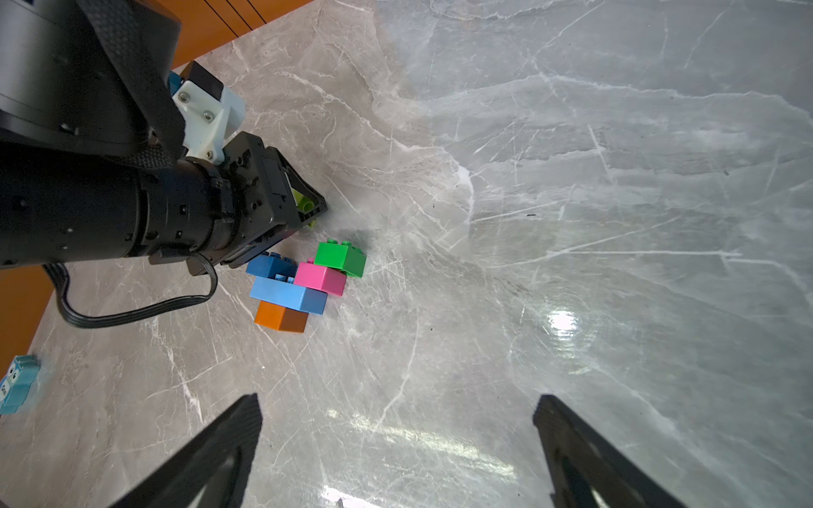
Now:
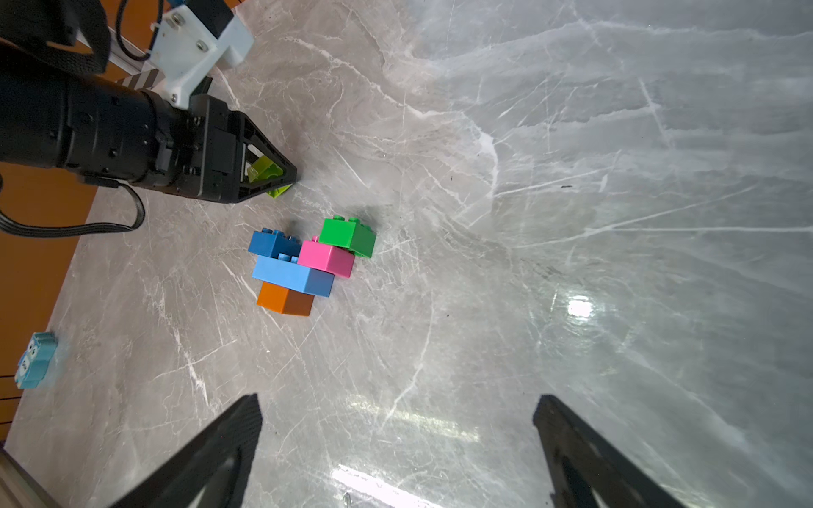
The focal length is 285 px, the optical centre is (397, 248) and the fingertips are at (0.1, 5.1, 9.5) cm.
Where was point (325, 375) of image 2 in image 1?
[318, 388]
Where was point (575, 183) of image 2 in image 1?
[538, 212]
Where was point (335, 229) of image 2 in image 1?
[329, 251]
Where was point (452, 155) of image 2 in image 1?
[434, 185]
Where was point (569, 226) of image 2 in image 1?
[534, 249]
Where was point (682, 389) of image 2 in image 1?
[627, 388]
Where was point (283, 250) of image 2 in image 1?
[279, 271]
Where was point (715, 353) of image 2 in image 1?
[652, 356]
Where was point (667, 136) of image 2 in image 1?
[611, 174]
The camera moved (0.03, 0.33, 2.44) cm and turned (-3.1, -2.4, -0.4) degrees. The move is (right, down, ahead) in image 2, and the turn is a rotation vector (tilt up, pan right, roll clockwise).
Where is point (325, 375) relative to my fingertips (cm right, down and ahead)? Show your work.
In image 1: (318, 388)
Lens distortion: small
With the camera's turn undone = (318, 388) rotated by (3.1, 2.4, 0.4) degrees = (332, 368)
Shift in x = 332 - 325 = 7 px, too small to triangulate
Estimated depth ≈ 23.1 cm
Right of the camera ≈ -5.9 cm
Down from the camera ≈ 9.6 cm
From the fingertips = (right, down, depth) - fingertips = (-5.9, 9.6, 23.1) - (0.1, 5.1, 9.5) = (-6.0, 4.5, 13.6) cm
Is that point where the fingertips would close? no
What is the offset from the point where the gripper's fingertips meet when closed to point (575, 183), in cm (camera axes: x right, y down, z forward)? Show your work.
In image 1: (538, 212)
Lens distortion: small
With the camera's turn undone = (538, 212) rotated by (3.1, 2.4, 0.4) degrees = (555, 196)
Shift in x = 555 - 575 = -20 px
Pixels from centre = 555 - 397 = 158 px
Depth = (focal length · move right - pixels from centre · move ahead) / shift = (285 · 0.03 - 158 · 2.44) / (-20) = (8.55 - 385.52) / (-20) = -376.97 / (-20) = 18.8 cm
Right of the camera ≈ 11.7 cm
Down from the camera ≈ -4.0 cm
From the fingertips = (right, down, depth) - fingertips = (11.7, -4.0, 18.8) - (0.1, 5.1, 9.5) = (11.6, -9.1, 9.3) cm
Is that point where the fingertips would close? no
